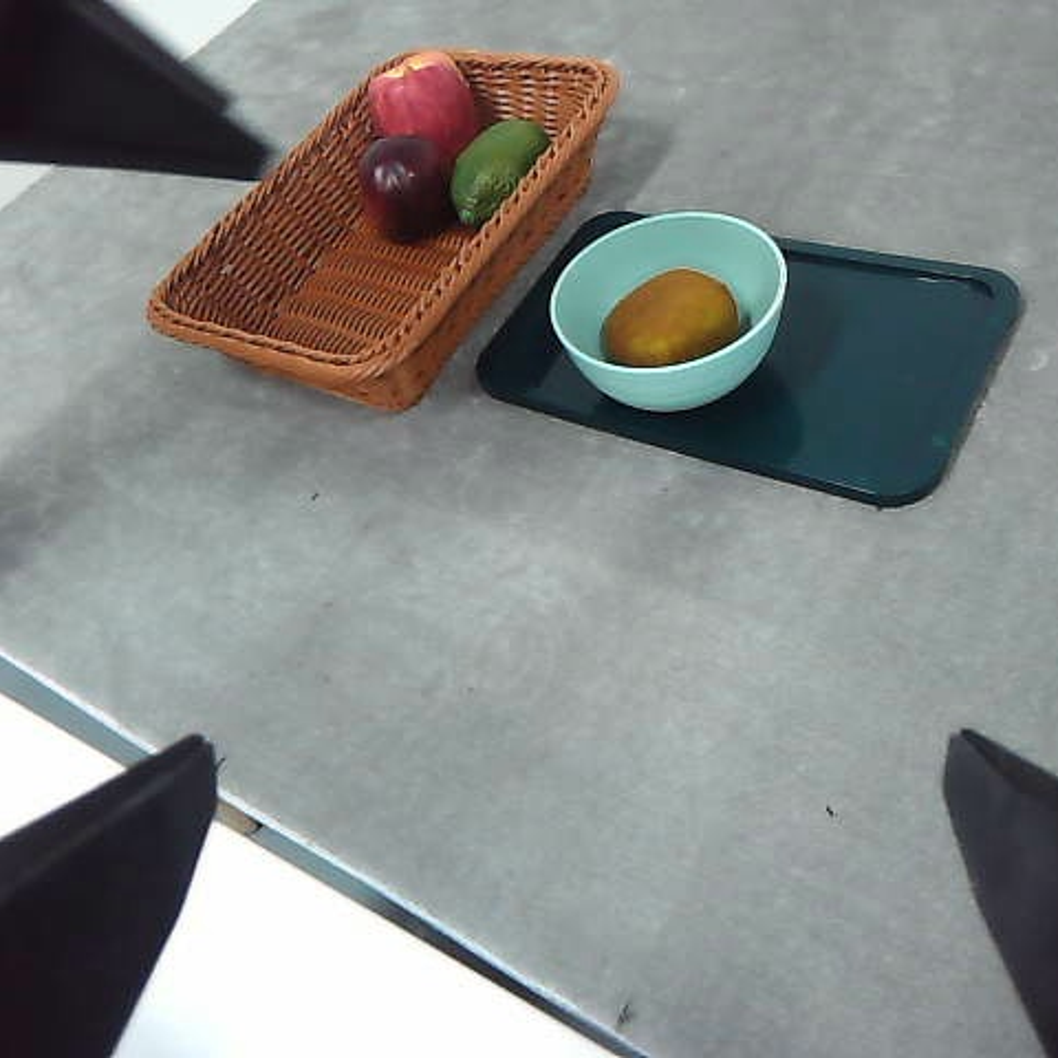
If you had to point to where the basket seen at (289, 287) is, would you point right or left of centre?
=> left
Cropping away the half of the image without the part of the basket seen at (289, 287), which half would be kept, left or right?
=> left
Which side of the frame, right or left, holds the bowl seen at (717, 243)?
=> right
